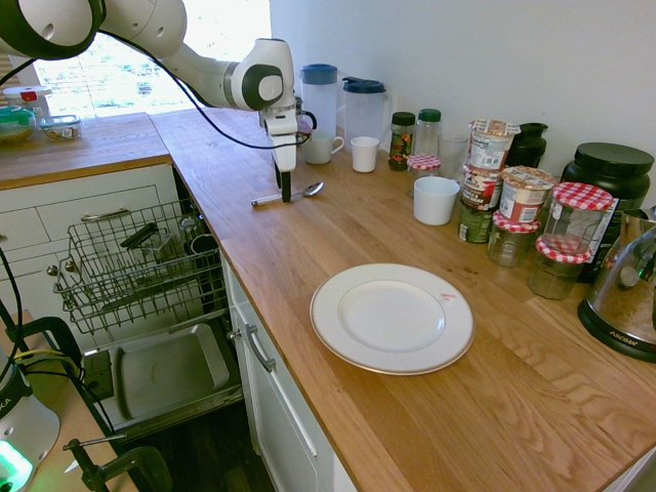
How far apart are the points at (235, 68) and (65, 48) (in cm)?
35.7
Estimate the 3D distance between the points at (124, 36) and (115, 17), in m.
0.034
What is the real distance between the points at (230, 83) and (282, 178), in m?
0.236
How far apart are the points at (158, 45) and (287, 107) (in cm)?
31.9
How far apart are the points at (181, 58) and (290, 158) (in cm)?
27.2
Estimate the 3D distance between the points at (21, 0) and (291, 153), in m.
0.513
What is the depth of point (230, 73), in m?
0.755
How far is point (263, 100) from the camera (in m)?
0.772
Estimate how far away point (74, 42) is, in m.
0.438
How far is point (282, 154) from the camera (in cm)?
84.6
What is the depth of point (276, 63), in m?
0.797
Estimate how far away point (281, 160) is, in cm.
85.2
